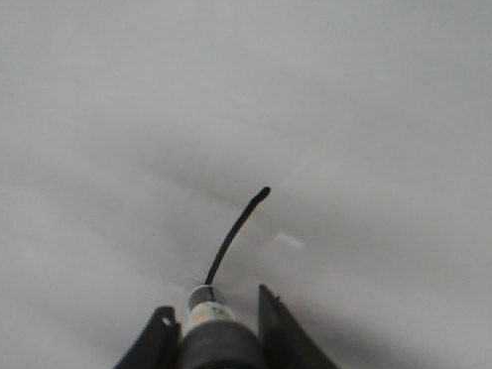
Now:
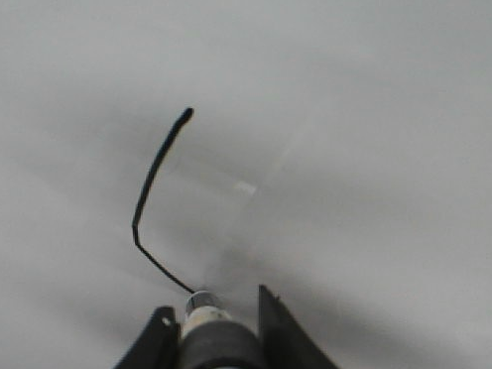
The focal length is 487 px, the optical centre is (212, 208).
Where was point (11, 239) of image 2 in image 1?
[81, 299]
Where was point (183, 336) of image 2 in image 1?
on the gripper
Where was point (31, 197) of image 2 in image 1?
[103, 262]
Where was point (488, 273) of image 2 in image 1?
out of view
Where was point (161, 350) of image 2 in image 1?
on the gripper
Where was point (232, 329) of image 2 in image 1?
on the gripper
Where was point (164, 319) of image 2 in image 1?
on the gripper
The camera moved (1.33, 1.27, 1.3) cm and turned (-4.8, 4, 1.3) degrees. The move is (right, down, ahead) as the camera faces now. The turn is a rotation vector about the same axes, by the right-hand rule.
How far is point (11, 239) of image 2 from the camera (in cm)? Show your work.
Same point in image 1: (81, 299)
Lens distortion: small
Corrected for the turn = (81, 299) rotated by (4.8, -4, -1.3) degrees = (47, 262)
Disparity in x = 47 − 11 = 36 px
Pixels from centre = 47 − 212 = -165 px
Depth = (focal length × move right − pixels from centre × move ahead) / disparity = (487 × 1.33 − (-165) × 1.3) / 36 = (647.71 − (-214.5)) / 36 = 862.21 / 36 = 24.0 cm
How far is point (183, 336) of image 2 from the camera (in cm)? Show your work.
Same point in image 1: it moves with the camera, so can't triangulate
Depth ≈ 11.2 cm
